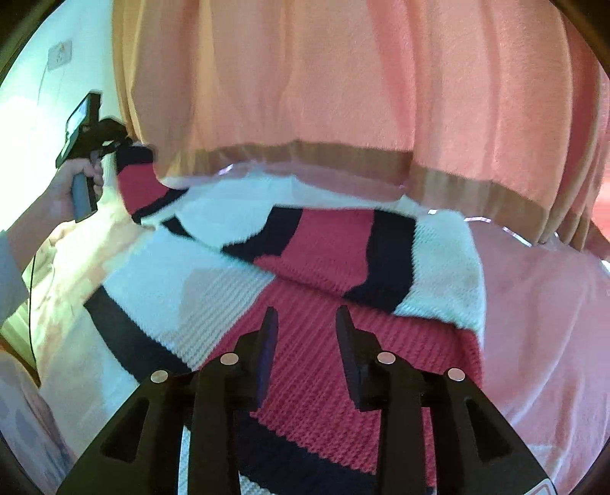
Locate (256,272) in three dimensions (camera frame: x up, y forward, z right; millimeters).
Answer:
(-20, 249, -54)

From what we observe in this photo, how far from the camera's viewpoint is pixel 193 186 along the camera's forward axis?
45.5 cm

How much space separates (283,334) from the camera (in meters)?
0.190

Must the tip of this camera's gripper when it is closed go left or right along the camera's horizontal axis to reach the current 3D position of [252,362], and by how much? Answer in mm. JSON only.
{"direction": "left", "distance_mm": 20}

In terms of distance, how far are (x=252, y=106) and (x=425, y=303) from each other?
441mm

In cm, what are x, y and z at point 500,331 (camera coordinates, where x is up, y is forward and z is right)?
(-8.1, 17.3, 20.6)

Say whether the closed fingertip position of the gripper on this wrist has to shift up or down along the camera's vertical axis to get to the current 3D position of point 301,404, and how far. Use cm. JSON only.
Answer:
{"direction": "down", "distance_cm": 7.1}

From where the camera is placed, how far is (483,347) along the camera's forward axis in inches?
6.52

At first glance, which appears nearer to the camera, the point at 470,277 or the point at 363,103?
the point at 470,277

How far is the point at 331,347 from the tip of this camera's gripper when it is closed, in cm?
6.5

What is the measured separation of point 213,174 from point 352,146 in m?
0.334

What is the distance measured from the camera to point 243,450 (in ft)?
0.378

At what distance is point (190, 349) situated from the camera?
0.177m

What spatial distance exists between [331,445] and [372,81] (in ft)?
1.488

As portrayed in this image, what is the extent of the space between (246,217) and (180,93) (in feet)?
1.210

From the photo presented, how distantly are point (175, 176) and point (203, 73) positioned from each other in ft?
0.921

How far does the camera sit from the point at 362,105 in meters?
0.331

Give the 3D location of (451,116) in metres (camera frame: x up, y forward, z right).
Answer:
(0.190, 0.234, 0.200)

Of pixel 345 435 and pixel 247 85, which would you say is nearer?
pixel 345 435

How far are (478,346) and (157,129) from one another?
2.212ft

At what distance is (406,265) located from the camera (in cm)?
23.6

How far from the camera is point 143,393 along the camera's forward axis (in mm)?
53

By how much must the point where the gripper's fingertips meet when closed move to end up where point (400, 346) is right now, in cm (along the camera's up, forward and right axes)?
(-3.9, 4.2, 7.7)

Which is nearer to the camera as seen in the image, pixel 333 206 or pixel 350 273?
pixel 350 273

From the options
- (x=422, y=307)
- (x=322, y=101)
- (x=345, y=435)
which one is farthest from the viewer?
(x=322, y=101)

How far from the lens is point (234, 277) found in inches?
9.69

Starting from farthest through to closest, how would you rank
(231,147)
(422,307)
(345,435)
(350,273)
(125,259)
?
(231,147) → (125,259) → (350,273) → (422,307) → (345,435)
